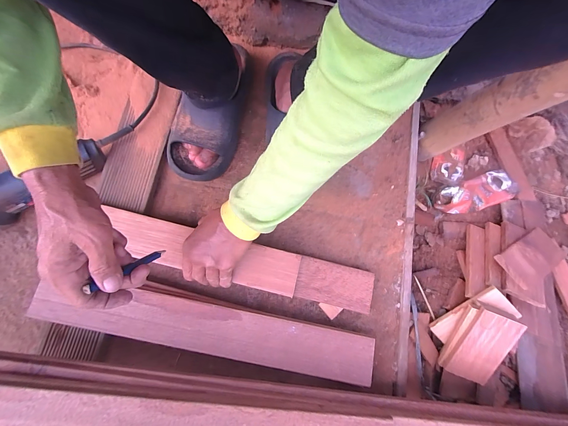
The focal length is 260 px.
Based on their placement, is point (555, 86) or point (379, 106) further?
point (555, 86)

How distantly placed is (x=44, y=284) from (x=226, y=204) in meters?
0.290

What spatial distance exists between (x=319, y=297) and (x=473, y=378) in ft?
0.942

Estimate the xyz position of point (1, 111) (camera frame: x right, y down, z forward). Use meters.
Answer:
(-0.230, -0.082, 0.210)

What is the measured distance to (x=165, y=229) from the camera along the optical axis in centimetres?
40.3

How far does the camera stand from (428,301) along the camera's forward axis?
478 mm

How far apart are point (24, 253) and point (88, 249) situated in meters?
0.331

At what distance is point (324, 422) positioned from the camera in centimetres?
30.3

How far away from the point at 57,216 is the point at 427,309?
546 millimetres

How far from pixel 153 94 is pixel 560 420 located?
81.6cm

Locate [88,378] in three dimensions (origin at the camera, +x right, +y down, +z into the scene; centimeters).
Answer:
(-23.2, 19.7, 30.8)

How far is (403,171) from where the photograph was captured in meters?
0.482

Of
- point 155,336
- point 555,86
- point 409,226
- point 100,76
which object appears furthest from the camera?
point 100,76

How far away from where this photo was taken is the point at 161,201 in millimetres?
461

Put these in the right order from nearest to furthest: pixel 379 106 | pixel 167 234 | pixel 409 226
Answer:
pixel 379 106 < pixel 167 234 < pixel 409 226

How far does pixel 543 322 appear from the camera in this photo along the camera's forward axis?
1.469 ft

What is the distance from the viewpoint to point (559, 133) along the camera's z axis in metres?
0.536

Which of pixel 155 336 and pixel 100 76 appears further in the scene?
pixel 100 76

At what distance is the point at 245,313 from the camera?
0.378m

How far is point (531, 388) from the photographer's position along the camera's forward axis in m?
0.447

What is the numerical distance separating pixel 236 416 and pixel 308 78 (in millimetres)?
356

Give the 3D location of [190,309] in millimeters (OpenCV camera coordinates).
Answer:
(-134, 137, 371)

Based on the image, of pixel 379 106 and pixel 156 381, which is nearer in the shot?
pixel 379 106
